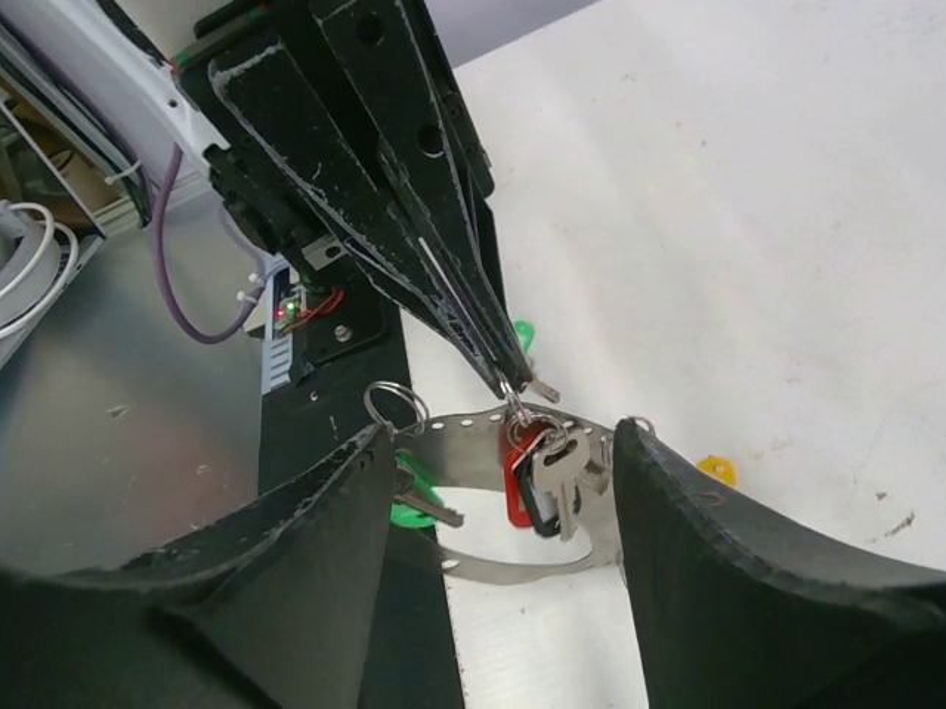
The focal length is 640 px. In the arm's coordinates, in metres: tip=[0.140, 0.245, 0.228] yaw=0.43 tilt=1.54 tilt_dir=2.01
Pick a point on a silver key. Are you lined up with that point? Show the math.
Silver key: at (556, 466)
Going straight down, the gripper lands at: (652, 650)
Offset right in the image ≈ -0.006 m
Offset up in the image ≈ 0.028 m
Image right, in the arm's axes = (cos(yaw), sin(yaw)) = (cos(0.43), sin(0.43)) = (0.909, 0.417)
Image up, in the arm's axes = (-sin(yaw), cos(yaw)) = (-0.417, 0.909)
Move = offset right × image right + offset up × image up = -0.006 × (0.909, 0.417) + 0.028 × (-0.417, 0.909) = (-0.017, 0.023) m
New position = tip + move = (0.140, 0.245) + (-0.017, 0.023) = (0.123, 0.268) m
Length of the move = √((-0.017)² + 0.023²) = 0.029 m
Lined up (within 0.02 m)? 0.029 ≥ 0.02, so no
